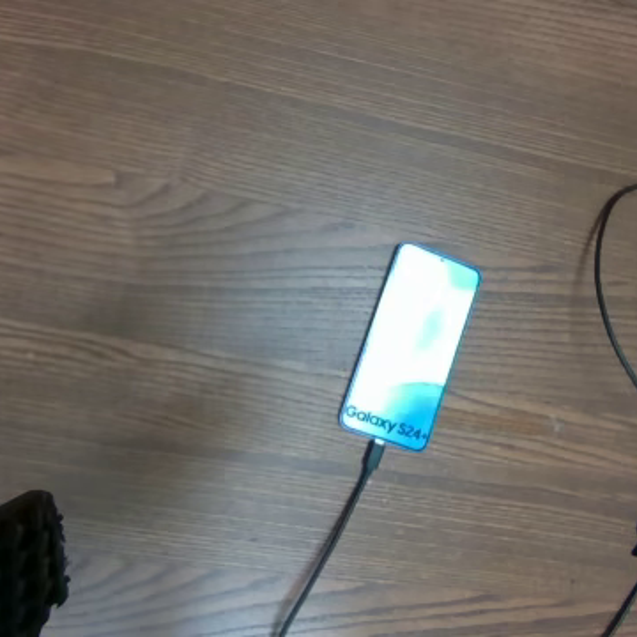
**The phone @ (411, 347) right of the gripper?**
Yes.

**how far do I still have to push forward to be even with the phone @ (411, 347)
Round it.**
13 in.

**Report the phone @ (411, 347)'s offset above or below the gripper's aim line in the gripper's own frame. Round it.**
Down 6 in.

